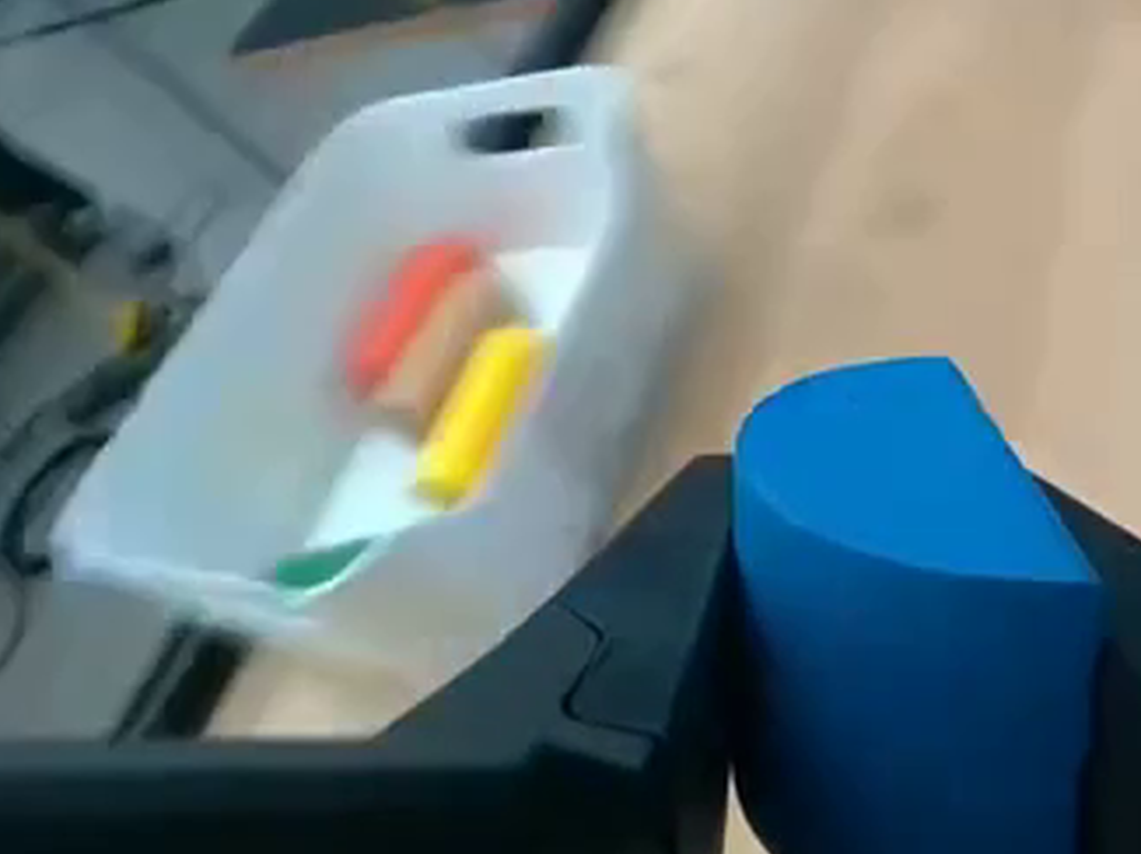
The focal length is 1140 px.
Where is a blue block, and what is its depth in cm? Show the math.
Position in the image: (922, 596)
Edges: (750, 652), (1097, 652)
Apparent size = 1097 - 750 = 347 px
True size ≈ 2.3 cm
Distance = focal length × true size / apparent size = 1140 × 2.3 / 347 = 7.6 cm
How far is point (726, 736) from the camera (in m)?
0.09
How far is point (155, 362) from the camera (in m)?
2.29
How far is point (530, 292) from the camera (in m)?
0.44
